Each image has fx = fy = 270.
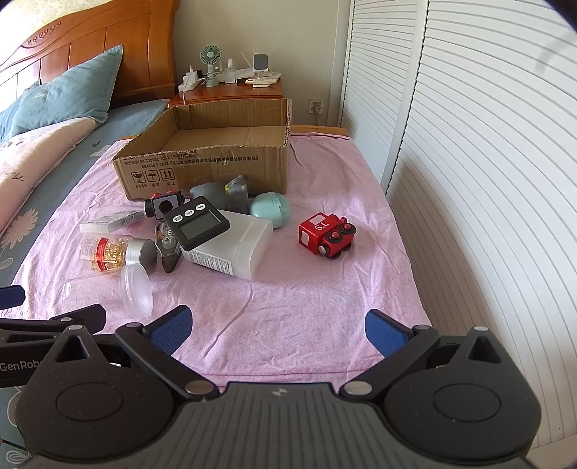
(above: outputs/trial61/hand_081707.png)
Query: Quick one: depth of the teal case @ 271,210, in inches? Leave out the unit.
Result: 12.8
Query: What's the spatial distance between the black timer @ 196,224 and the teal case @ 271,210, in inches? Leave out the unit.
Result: 3.9
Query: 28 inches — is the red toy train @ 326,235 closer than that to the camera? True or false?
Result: true
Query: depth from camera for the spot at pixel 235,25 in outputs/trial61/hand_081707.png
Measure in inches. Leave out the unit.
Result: 38.8
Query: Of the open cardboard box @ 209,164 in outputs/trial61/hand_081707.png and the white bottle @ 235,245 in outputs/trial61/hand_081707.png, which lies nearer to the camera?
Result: white bottle
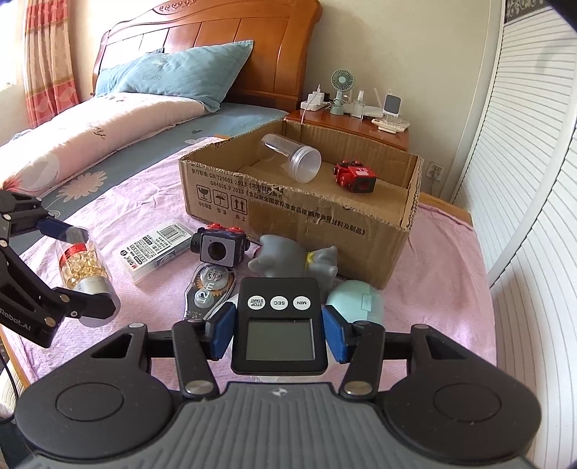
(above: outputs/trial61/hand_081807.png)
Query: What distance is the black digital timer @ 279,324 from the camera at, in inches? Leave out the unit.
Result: 4.4
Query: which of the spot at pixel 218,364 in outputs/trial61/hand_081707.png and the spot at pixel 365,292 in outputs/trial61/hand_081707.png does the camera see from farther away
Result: spot at pixel 365,292 in outputs/trial61/hand_081707.png
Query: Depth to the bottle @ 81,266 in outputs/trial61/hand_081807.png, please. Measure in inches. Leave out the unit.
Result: 6.6
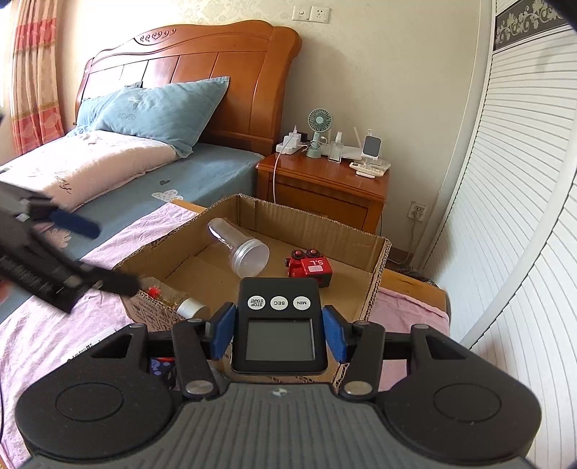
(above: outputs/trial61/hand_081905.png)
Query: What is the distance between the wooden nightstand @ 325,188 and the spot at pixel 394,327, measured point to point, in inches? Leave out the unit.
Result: 26.1
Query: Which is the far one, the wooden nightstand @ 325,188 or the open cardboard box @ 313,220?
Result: wooden nightstand
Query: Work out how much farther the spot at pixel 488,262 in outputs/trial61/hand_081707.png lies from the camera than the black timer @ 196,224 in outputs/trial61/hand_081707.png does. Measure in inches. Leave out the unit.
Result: 3.3
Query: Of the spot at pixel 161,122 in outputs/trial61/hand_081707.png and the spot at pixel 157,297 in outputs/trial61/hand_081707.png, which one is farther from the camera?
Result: spot at pixel 161,122 in outputs/trial61/hand_081707.png
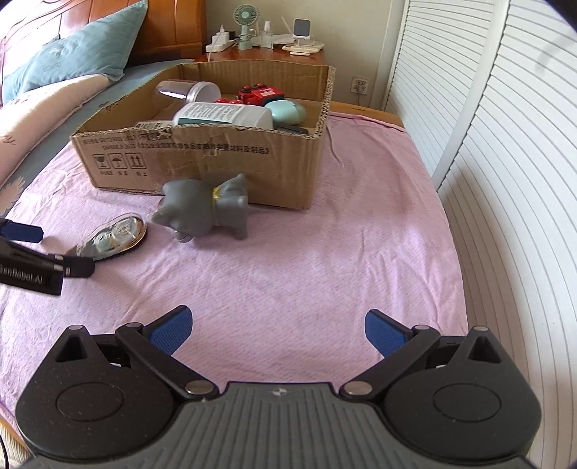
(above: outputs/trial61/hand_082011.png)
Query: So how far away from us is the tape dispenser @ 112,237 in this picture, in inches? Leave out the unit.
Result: 8.1
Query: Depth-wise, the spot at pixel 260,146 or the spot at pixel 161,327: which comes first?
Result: spot at pixel 161,327
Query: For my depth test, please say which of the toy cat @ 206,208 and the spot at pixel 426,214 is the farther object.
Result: spot at pixel 426,214
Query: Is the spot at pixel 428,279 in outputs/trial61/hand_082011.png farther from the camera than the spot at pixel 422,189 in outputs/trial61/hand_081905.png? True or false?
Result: false
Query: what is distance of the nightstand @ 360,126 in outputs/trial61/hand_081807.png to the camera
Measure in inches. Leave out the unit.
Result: 36.7
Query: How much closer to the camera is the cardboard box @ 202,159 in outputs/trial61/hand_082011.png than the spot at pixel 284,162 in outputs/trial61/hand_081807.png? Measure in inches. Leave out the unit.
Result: 8.8
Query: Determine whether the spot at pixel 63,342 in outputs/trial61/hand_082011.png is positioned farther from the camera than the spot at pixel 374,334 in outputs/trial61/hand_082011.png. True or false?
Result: false
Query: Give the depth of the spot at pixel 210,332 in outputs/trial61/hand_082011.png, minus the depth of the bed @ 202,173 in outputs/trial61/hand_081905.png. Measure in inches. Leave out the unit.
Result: -28.2
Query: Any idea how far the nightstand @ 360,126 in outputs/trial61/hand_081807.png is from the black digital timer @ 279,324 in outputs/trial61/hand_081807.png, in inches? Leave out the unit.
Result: 39.9
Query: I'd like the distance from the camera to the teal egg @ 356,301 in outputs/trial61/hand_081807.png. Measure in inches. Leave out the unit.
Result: 8.6
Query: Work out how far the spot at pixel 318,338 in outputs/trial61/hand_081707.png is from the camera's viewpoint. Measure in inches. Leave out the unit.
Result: 9.2
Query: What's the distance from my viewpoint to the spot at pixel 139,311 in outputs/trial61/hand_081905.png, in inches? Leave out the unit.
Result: 10.0
